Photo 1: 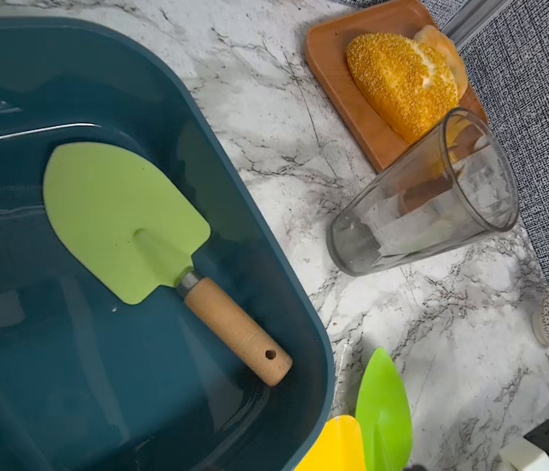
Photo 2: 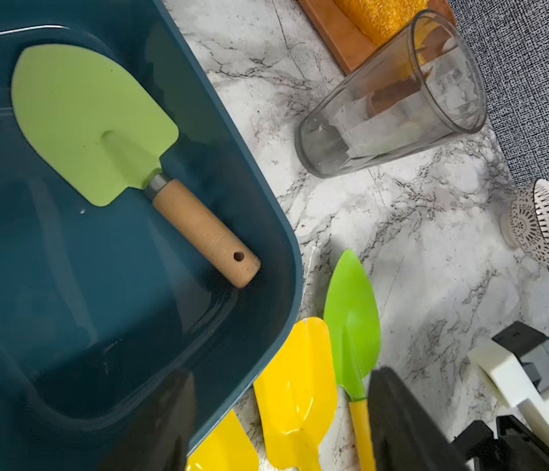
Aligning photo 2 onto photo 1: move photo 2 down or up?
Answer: Down.
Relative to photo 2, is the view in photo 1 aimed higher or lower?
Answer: Higher.
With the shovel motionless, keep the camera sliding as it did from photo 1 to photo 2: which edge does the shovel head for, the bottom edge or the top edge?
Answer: The top edge.
